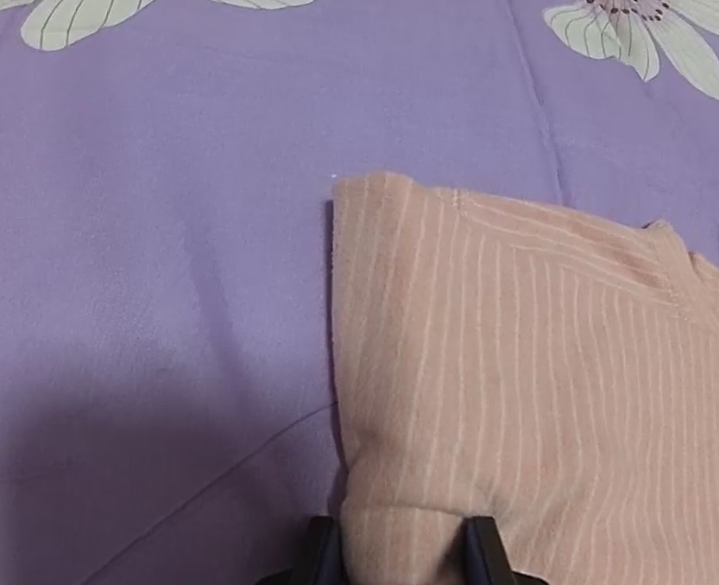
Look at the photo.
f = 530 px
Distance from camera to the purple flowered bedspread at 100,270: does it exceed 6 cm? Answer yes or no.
Yes.

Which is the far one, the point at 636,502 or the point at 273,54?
The point at 273,54, I'd say.

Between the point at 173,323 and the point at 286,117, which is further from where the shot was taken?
My answer is the point at 286,117.

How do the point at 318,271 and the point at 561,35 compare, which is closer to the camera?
It looks like the point at 318,271 is nearer.

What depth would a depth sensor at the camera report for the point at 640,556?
That's 11.8 cm.

